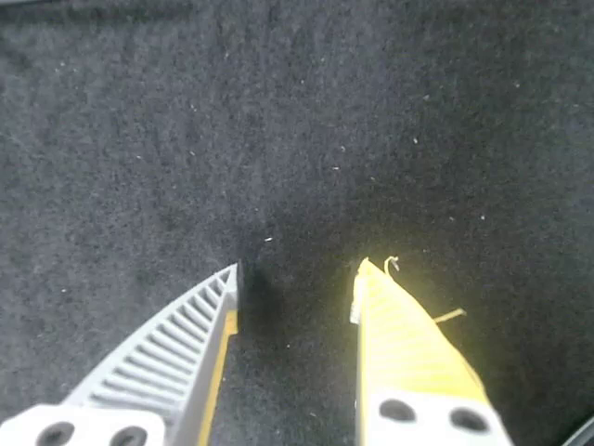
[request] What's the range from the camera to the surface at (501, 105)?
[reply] 0.126 m.
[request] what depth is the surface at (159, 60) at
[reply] 0.124 m.
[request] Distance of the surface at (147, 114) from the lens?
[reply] 0.126 m.
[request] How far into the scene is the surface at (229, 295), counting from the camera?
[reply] 0.108 m.
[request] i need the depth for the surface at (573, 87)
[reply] 0.125 m.
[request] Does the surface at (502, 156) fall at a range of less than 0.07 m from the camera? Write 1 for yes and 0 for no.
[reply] 0
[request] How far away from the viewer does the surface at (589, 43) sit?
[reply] 0.124 m.
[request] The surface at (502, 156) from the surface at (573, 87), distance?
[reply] 0.029 m.
